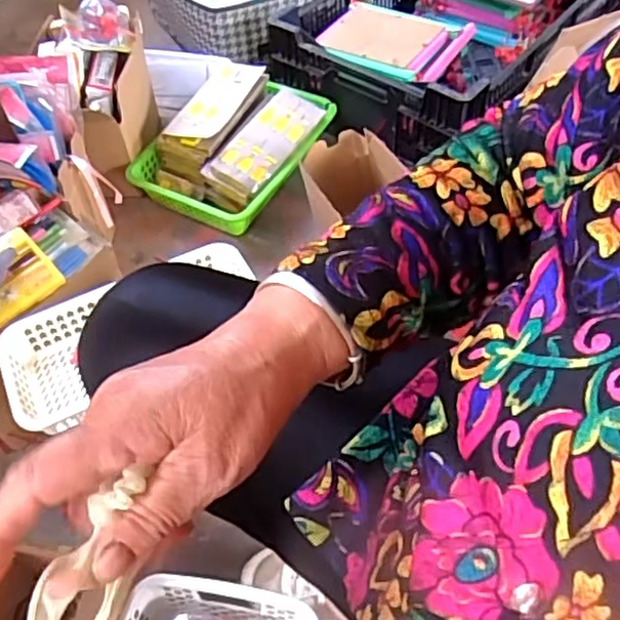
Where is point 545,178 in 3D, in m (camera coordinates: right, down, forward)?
(0.113, -0.065, 0.318)

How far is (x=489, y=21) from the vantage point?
1.295 metres

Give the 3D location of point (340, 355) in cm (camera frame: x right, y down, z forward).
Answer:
(1.3, 1.7, 29.9)

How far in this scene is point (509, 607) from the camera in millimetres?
221

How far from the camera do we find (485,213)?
1.113 ft

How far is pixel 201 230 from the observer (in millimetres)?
1091

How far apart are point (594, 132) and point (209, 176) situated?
0.832 meters

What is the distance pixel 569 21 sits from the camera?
3.556 feet

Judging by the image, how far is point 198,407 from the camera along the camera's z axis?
0.255m

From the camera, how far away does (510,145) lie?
347 mm

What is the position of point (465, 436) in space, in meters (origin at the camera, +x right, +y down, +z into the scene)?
(0.060, 0.046, 0.269)

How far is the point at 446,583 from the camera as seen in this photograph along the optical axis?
0.784 ft

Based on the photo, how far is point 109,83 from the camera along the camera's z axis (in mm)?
1016

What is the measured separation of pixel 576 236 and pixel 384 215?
0.346ft
